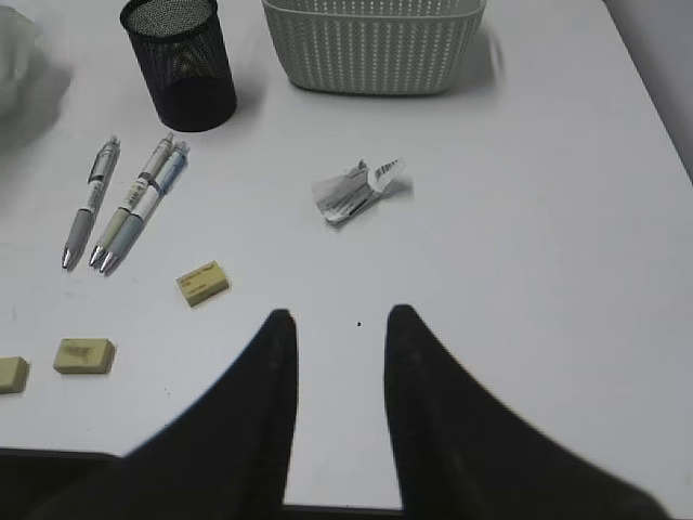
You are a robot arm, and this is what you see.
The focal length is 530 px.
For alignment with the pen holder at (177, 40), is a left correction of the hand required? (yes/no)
Yes
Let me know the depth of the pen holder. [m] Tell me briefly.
Estimated at 0.423 m.
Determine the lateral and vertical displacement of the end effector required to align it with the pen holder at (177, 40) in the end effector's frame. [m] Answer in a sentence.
Go 0.124 m to the left and 0.042 m up.
